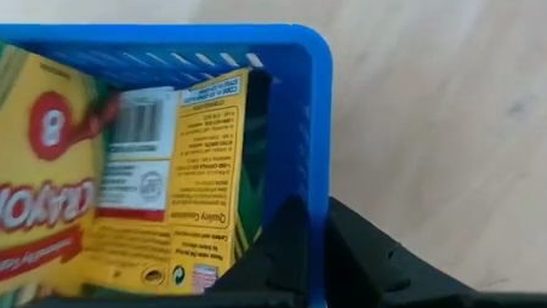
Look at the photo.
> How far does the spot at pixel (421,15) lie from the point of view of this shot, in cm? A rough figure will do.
about 14 cm
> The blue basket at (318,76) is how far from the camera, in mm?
about 90 mm
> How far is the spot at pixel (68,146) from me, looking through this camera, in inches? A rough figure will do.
about 4 in
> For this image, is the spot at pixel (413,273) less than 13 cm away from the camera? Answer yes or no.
yes
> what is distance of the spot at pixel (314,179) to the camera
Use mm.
about 90 mm
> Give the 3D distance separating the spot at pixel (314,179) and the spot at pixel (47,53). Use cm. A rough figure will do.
about 8 cm
